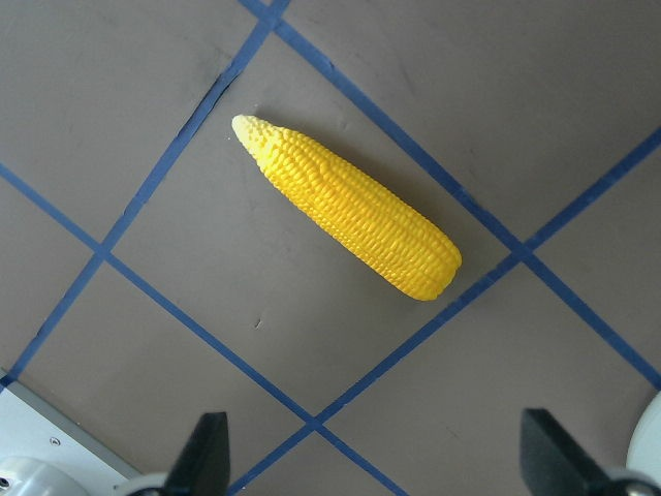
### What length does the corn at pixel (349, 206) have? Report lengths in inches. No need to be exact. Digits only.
7

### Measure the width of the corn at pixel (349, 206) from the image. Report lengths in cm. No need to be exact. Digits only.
5

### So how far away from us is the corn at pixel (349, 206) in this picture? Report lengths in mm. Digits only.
311

